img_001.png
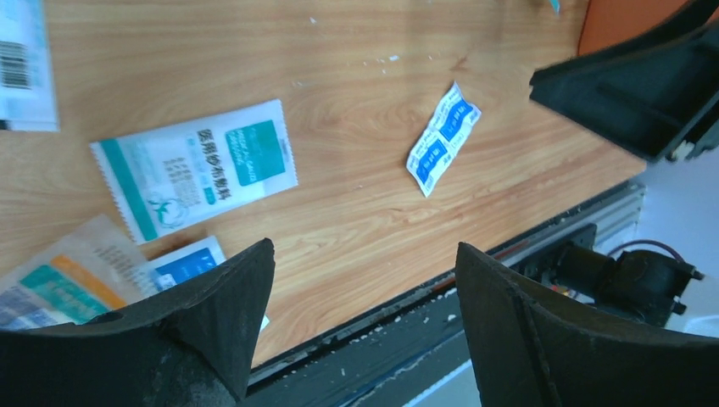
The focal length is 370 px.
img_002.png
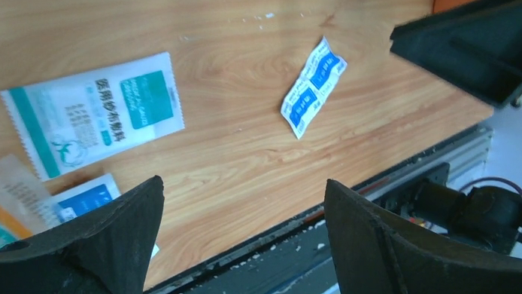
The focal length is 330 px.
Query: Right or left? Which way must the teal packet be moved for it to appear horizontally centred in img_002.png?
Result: right
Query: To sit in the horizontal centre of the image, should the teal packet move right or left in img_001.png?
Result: right
